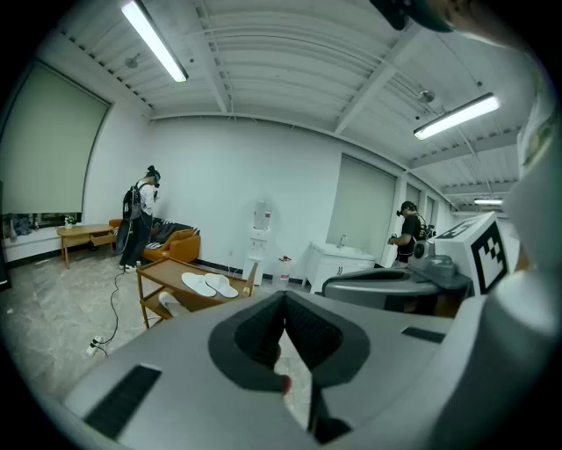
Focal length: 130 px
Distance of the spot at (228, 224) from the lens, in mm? 2122 mm
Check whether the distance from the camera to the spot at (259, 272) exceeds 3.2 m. No
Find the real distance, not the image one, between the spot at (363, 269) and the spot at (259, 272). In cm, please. 159.2 cm
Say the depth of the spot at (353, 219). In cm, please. 231.6 cm
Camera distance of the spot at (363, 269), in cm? 179.4 cm
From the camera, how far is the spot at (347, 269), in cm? 178.2 cm
